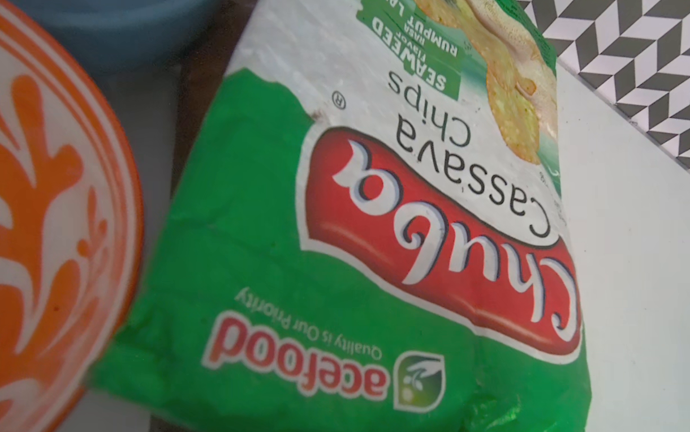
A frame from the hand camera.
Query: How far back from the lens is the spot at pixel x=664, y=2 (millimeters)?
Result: About 260 mm.
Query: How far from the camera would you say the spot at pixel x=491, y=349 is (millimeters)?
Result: Roughly 124 mm from the viewpoint.
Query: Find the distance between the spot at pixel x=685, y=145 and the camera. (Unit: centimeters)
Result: 33.5 cm.
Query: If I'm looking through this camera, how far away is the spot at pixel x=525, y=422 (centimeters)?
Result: Around 12.2 cm.
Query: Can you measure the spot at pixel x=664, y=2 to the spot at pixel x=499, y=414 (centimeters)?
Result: That's roughly 31.9 cm.
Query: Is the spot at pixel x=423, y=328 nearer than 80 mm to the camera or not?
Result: nope
